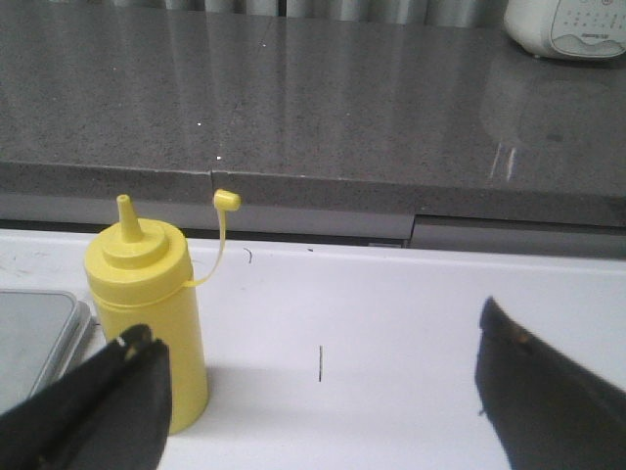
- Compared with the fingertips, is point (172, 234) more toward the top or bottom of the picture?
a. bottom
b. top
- b
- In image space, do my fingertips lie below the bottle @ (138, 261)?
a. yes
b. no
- a
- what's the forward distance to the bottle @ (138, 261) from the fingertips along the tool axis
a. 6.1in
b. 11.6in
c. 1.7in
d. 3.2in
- a
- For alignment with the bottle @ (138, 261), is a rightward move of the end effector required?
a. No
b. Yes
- a
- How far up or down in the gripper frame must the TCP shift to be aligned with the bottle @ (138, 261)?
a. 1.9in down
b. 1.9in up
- a
